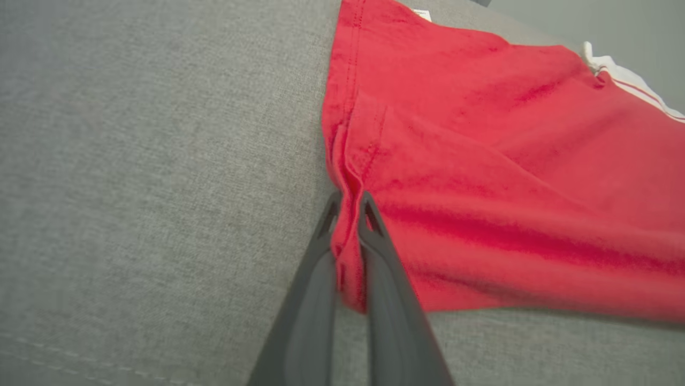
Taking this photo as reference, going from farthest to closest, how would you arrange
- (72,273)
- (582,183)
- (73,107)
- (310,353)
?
(582,183), (73,107), (72,273), (310,353)

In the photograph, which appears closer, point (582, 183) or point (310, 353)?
point (310, 353)

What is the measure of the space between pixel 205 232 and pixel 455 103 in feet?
0.526

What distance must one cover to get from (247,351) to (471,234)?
10.8 cm

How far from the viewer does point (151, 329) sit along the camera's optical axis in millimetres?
91

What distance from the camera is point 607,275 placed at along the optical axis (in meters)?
0.127

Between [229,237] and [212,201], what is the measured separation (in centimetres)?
1.8

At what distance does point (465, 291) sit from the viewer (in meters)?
0.117

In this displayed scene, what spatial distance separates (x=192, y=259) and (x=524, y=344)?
0.495 feet

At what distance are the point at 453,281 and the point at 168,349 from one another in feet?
0.382

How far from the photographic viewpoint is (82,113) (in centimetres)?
11.7

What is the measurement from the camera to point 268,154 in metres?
0.127

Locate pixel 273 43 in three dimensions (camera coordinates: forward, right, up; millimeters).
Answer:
(168, -46, 90)

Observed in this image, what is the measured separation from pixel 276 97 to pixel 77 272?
0.381 ft

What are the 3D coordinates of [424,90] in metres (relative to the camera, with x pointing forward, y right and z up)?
(0.170, 0.052, 0.059)

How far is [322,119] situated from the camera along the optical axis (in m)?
0.141

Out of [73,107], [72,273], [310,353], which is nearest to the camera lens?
[310,353]

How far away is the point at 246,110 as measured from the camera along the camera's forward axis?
0.137 meters

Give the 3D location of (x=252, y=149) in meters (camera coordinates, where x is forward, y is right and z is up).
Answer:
(0.127, -0.044, 0.016)

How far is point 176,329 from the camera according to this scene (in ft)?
0.304

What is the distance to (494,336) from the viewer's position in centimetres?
11.5

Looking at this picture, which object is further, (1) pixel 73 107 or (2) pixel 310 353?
(1) pixel 73 107

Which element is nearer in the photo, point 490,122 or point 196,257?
point 196,257
